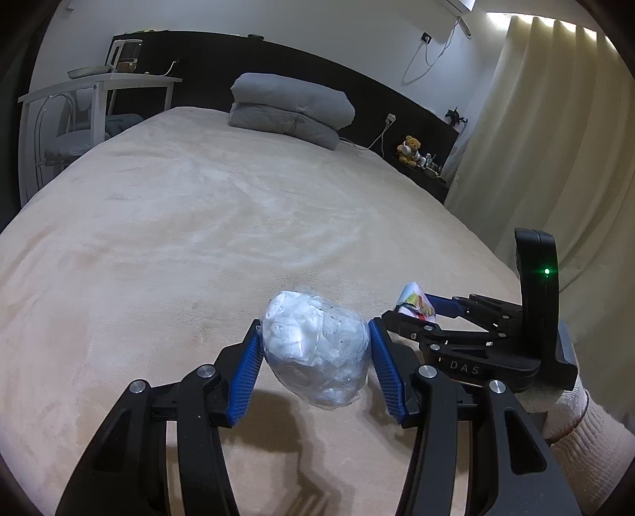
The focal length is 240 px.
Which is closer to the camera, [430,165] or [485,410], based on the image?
[485,410]

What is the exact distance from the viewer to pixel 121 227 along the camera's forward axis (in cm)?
24.0

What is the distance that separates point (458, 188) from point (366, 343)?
2110 millimetres

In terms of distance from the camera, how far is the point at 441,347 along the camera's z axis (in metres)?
0.143

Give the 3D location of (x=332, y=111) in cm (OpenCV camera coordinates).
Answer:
(7.4, -83.1, 114.3)

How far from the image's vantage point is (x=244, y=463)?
0.116m

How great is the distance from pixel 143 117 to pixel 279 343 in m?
1.874

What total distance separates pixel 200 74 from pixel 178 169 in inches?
53.21

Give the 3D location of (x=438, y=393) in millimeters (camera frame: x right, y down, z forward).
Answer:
(37, 40, 62)

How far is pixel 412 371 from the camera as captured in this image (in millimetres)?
77

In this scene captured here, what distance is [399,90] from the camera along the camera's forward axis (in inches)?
60.88

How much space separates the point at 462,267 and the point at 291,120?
1.082 m

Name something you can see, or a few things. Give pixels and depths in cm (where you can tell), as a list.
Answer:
- folded grey quilt (291,107): 107.3 cm
- crumpled clear plastic bag (317,345)
- bed (198,206): 33.4 cm

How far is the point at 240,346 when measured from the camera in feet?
0.300

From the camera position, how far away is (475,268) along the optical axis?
561 mm

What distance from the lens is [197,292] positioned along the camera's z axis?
21.8 cm

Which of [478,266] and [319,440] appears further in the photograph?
[478,266]

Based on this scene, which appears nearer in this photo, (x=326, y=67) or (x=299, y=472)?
(x=299, y=472)
